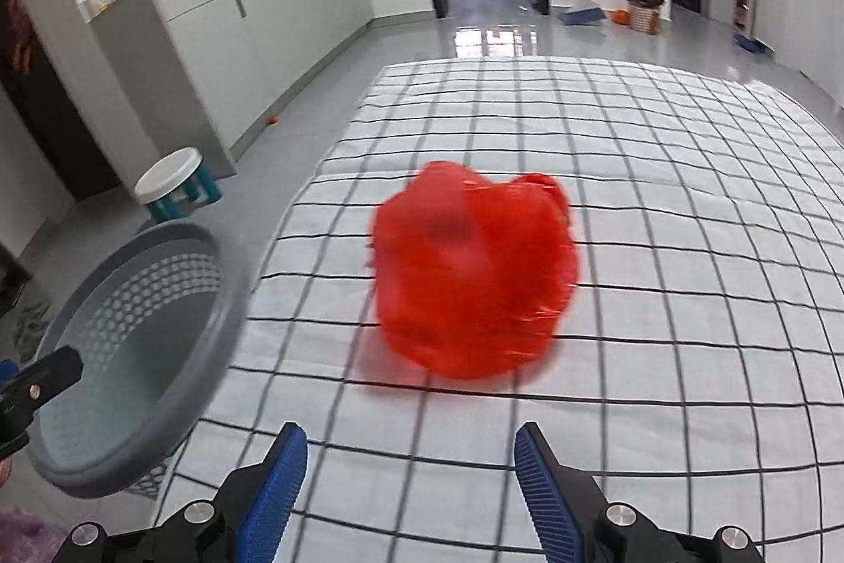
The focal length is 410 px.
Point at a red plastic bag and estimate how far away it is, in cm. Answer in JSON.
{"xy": [476, 263], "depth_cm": 19.2}
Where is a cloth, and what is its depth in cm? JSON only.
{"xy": [744, 365], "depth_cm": 18.2}
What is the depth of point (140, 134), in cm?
120.3
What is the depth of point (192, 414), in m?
0.226
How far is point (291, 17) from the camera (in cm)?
146.0
